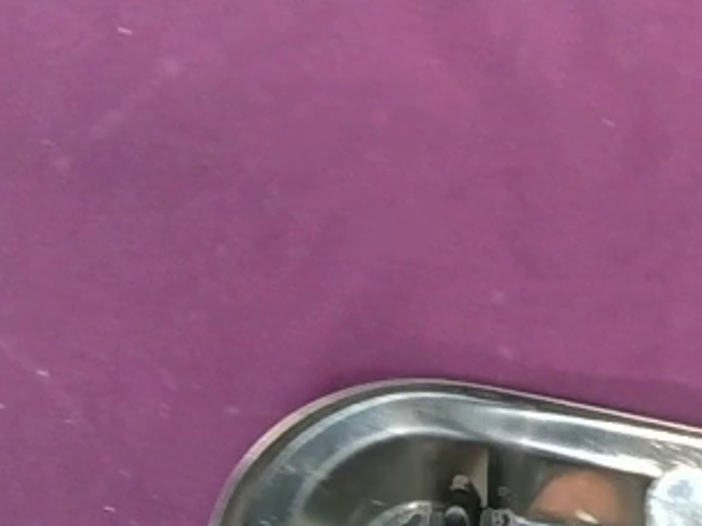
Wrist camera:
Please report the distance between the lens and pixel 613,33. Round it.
6 in.
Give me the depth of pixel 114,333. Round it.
6 in.
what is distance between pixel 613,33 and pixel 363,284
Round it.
2 in.
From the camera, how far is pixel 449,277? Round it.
6 in.
